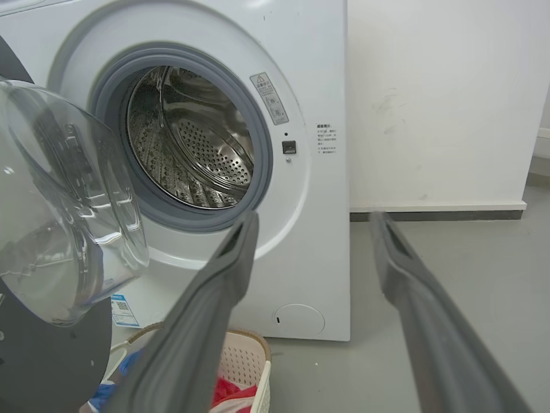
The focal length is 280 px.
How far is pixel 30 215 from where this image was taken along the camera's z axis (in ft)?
0.850

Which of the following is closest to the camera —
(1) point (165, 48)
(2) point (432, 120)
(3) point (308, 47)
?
(3) point (308, 47)

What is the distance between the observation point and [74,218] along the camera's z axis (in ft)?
0.973

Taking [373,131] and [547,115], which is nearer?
[373,131]

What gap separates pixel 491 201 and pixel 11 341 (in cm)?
127.6

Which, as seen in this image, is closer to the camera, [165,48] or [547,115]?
[165,48]

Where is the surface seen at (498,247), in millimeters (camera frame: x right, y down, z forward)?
(761, 141, 877)

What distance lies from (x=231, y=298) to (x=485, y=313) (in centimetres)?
84.2

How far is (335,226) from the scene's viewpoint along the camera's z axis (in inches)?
19.79

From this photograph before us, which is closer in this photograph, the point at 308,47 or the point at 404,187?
the point at 308,47

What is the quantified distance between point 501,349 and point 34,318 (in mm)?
807

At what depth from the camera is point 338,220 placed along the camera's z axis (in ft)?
1.626

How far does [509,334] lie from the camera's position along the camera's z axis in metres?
0.604

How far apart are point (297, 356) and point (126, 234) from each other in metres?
0.501

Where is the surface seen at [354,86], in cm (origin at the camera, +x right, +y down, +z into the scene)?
(26.7, -40.7, 93.2)

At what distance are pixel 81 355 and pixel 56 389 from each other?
0.034 meters

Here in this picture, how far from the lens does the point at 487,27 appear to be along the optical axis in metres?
0.763

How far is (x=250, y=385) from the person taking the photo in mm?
585

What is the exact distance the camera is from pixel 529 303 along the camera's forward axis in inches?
26.25

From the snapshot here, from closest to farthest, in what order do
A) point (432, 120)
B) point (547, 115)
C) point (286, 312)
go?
point (286, 312)
point (432, 120)
point (547, 115)

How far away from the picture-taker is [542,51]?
74.6 centimetres

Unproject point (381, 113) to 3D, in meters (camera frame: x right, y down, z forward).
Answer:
(0.368, -0.326, 0.949)

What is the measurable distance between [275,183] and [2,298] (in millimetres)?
371
